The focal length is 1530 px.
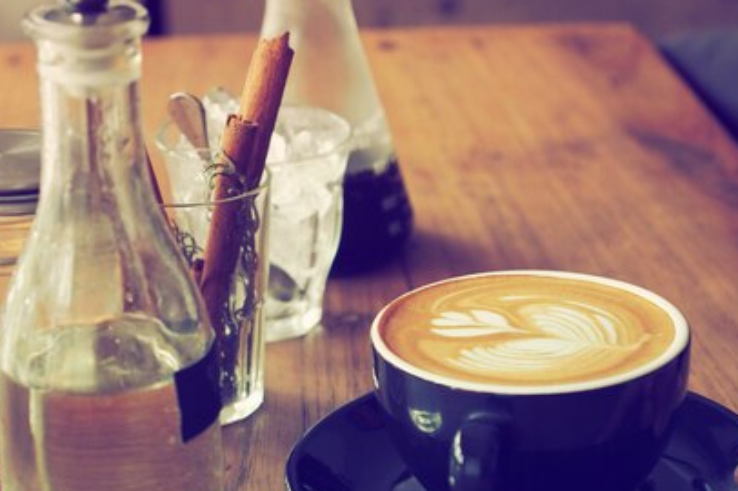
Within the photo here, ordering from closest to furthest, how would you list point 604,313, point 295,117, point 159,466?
point 159,466
point 604,313
point 295,117

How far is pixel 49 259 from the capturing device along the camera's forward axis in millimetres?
636

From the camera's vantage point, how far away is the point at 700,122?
1406 mm

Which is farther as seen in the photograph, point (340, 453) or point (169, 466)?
point (340, 453)

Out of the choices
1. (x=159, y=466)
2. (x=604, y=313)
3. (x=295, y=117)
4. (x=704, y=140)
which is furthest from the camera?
(x=704, y=140)

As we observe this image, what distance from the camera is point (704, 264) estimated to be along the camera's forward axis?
1090 millimetres

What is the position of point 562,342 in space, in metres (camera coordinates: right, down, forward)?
(0.09, 0.05, 0.72)

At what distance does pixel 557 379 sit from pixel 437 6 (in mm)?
2528

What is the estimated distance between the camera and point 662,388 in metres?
0.68

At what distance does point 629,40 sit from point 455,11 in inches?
58.9

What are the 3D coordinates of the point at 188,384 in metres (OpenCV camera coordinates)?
(-0.07, 0.06, 0.63)

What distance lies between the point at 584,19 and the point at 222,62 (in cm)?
175

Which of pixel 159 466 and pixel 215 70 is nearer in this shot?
pixel 159 466

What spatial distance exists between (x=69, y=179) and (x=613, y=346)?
26 cm

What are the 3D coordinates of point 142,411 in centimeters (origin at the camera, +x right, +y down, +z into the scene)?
(-9, 7, 62)

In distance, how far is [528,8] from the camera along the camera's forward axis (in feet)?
10.4

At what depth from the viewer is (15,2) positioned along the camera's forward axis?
3.09 meters

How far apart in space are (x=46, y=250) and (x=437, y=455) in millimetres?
192

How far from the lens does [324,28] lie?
1.06 metres

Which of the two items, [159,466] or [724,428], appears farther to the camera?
[724,428]

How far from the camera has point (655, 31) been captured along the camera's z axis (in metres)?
3.21

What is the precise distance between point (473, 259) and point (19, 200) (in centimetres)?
48

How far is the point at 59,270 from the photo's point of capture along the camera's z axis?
636 mm
